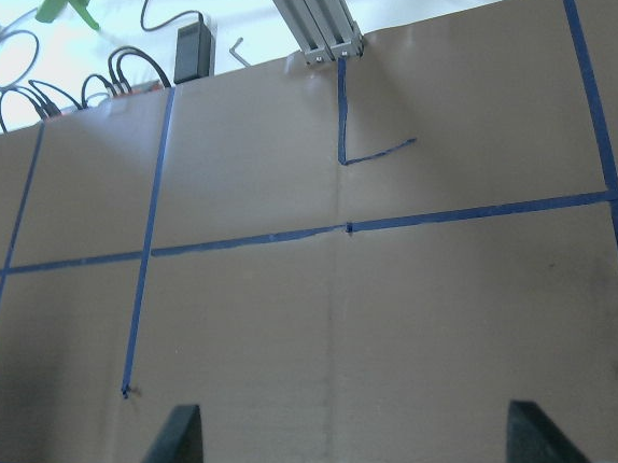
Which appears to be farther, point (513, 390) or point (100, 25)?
point (100, 25)

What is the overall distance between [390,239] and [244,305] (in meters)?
0.16

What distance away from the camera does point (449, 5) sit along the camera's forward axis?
0.64m

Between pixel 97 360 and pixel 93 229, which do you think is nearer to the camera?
pixel 97 360

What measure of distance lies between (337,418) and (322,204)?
211 millimetres

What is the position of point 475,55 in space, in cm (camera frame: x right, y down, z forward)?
(17.1, -18.1, 51.4)

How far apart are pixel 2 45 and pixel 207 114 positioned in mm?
702

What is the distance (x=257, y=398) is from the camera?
0.47m

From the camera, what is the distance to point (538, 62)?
48.4 centimetres

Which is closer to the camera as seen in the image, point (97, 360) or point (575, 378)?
point (575, 378)

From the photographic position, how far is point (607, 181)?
42.1cm

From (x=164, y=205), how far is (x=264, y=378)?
0.25 meters

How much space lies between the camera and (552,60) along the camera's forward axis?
47.9cm

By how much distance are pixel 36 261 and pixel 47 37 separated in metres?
0.55

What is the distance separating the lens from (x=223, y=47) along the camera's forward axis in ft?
2.55

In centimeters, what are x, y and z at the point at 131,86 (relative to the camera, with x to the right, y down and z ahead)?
(-27.8, -22.7, 78.9)

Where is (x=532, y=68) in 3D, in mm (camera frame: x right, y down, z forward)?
(217, -159, 484)

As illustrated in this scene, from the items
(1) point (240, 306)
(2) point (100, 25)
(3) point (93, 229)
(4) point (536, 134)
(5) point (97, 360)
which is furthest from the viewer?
(2) point (100, 25)

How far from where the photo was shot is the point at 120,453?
0.51 metres

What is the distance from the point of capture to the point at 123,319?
1.877ft

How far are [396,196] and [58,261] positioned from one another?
0.44m

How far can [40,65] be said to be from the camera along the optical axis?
962 millimetres

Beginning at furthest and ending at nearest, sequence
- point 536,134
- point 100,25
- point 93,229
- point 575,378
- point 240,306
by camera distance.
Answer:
point 100,25 > point 93,229 > point 240,306 > point 536,134 > point 575,378
